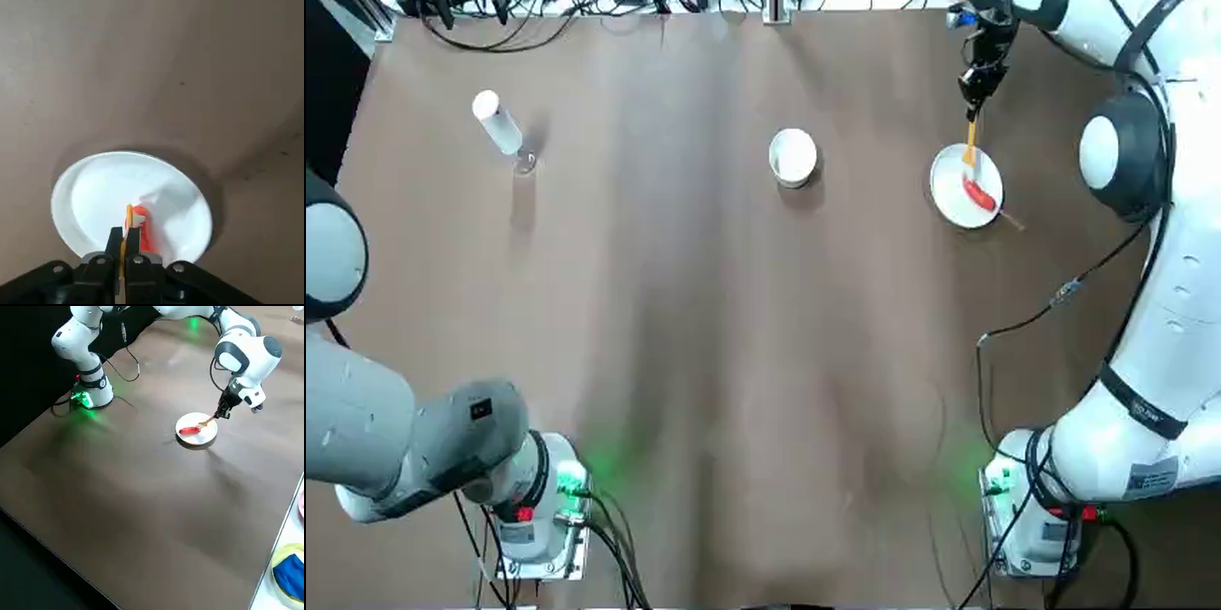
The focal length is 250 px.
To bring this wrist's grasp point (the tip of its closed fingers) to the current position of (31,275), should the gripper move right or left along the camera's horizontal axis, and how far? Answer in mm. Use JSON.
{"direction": "left", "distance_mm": 32}

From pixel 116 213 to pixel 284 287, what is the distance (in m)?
0.24

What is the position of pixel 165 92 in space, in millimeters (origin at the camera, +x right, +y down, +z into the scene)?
(13, -56, 231)

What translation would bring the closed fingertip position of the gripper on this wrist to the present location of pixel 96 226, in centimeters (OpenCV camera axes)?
(-5.5, 4.0, 15.5)

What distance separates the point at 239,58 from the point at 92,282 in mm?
203

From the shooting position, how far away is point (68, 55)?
0.23 m

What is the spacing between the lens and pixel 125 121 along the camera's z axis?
0.25 m

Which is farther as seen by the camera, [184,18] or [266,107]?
[266,107]

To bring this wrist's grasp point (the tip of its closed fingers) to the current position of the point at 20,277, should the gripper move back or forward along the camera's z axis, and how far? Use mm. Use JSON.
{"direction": "back", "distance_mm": 60}

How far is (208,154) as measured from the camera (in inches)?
9.98

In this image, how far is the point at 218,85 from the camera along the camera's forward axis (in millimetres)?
224

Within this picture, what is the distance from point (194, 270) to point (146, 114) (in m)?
0.17

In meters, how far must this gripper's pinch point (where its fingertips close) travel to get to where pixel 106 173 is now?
0.12

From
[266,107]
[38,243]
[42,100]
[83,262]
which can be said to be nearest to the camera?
[83,262]

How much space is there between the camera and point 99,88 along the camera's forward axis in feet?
0.78

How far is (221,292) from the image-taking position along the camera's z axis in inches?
3.49

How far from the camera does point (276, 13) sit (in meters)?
0.20

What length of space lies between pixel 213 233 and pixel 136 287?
234 mm

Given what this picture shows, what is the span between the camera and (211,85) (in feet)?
0.74

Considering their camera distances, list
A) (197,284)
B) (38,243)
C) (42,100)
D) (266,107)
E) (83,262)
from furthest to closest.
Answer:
(38,243)
(42,100)
(266,107)
(83,262)
(197,284)

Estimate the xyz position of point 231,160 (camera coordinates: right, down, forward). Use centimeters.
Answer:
(8.1, 0.9, 25.4)

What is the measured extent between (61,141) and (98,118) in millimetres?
53

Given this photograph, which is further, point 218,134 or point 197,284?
point 218,134

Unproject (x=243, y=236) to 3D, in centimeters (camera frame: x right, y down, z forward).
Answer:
(10.7, 10.0, 29.3)

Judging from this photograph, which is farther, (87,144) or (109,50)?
(87,144)

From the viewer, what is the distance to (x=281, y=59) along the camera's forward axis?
209mm

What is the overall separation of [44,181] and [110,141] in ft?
0.34
